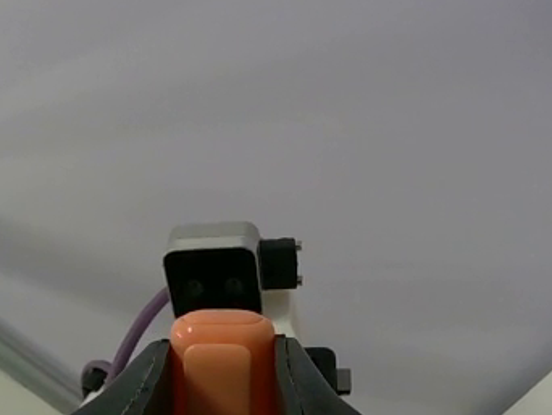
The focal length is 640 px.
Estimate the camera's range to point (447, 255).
28.5 inches
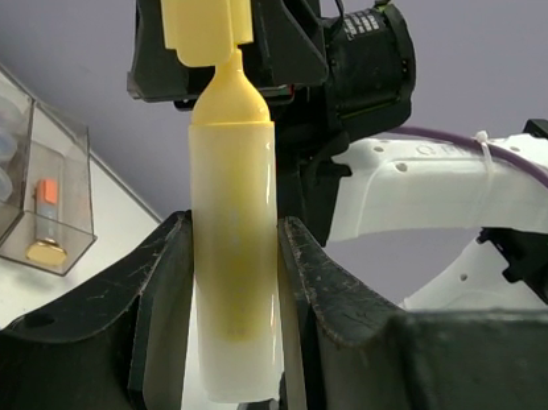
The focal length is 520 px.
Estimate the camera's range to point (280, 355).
5.9 inches
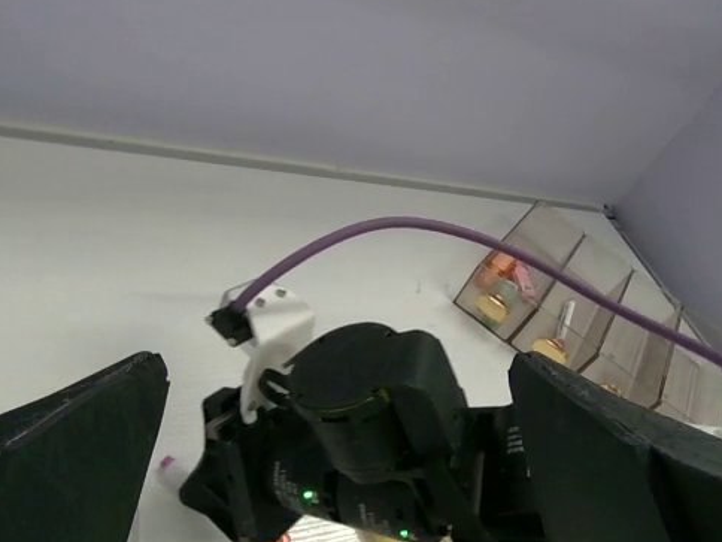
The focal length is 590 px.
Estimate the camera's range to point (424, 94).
30.0 inches
